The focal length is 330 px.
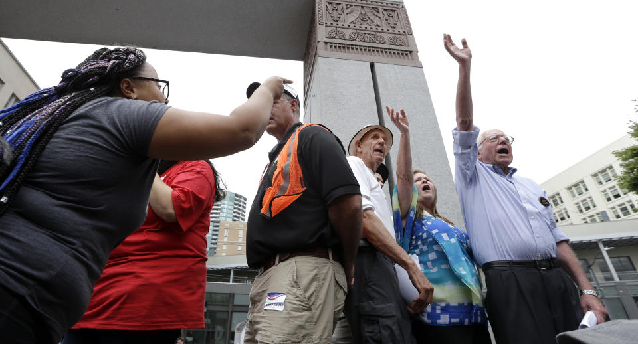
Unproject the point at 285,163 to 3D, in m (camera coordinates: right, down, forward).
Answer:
(-0.16, -0.04, 1.63)

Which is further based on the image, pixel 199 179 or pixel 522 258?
pixel 522 258

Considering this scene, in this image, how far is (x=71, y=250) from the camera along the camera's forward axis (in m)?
0.80

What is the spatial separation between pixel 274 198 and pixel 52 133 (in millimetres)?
870

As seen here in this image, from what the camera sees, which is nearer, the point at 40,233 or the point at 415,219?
the point at 40,233

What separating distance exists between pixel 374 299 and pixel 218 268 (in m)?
22.8

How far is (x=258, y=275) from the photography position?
1.67 metres

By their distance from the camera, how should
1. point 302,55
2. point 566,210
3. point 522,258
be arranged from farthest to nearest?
point 566,210
point 302,55
point 522,258

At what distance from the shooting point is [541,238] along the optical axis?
7.14 feet

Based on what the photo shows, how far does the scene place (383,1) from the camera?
16.1ft

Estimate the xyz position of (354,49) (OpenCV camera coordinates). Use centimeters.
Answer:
(47, -162, 437)

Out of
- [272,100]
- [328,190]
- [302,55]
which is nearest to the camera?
[272,100]

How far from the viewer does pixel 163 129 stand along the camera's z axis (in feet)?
3.00

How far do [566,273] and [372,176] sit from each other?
1.45 metres

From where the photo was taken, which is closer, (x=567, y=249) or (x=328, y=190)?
(x=328, y=190)

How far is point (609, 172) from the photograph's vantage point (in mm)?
43688

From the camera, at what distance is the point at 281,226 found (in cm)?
153

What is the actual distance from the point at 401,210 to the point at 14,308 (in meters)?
2.19

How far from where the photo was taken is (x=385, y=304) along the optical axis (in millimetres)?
1654

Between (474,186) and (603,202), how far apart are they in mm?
57711

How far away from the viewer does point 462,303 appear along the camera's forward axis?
80.0 inches

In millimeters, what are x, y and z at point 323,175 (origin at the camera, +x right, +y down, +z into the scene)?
(23, 17, 1535)

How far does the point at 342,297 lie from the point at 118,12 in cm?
565
